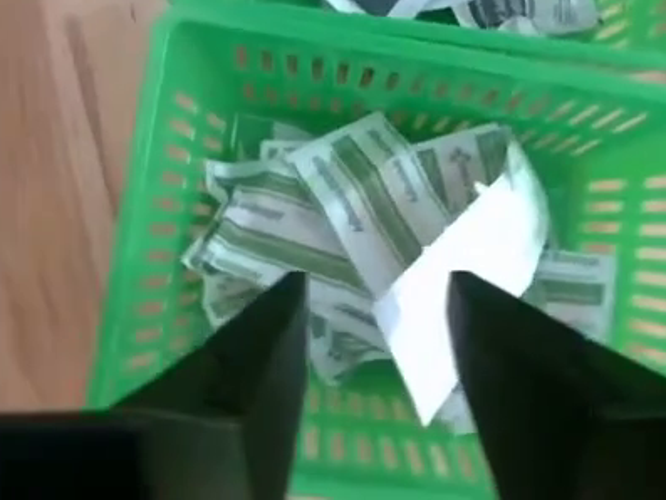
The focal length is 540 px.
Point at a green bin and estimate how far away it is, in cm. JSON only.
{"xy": [631, 145], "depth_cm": 16.5}
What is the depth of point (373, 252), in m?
0.148
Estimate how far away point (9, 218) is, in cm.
18.2
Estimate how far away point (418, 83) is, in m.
0.150
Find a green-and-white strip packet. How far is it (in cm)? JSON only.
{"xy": [359, 165], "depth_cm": 15.7}
